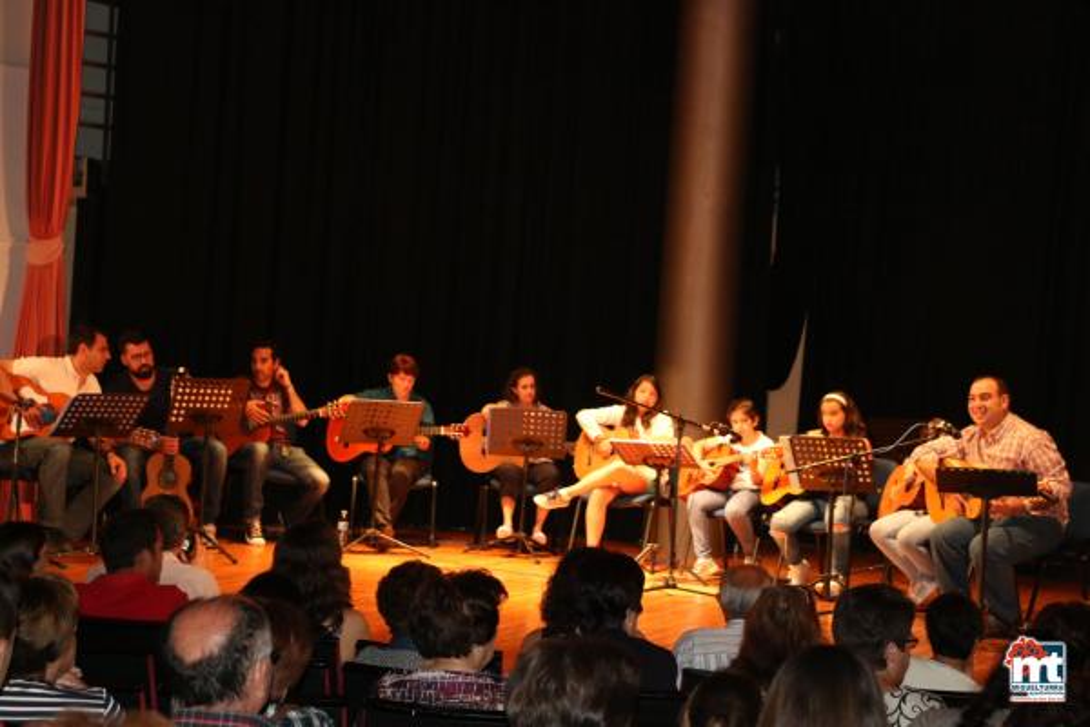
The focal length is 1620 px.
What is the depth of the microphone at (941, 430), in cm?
798.4
